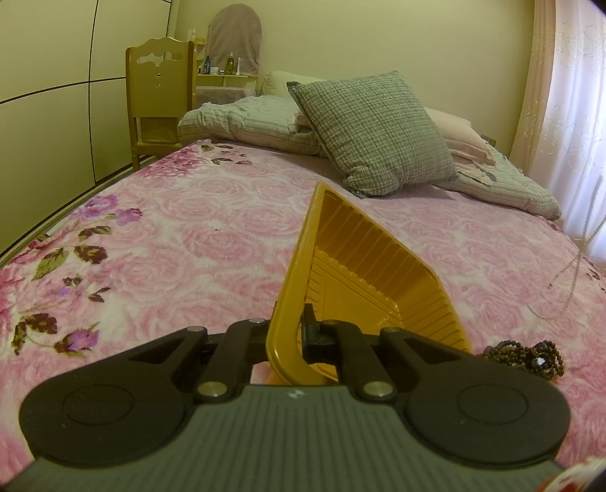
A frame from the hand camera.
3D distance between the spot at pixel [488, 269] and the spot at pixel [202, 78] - 2.093 metres
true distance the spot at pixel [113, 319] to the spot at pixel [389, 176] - 0.648 metres
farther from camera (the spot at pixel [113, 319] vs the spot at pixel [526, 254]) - The spot at pixel [526, 254]
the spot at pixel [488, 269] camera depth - 0.476 metres
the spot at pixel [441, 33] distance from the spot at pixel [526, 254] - 1.867 metres
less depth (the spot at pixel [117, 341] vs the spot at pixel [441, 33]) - The spot at pixel [117, 341]
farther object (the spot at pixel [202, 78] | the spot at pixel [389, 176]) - The spot at pixel [202, 78]
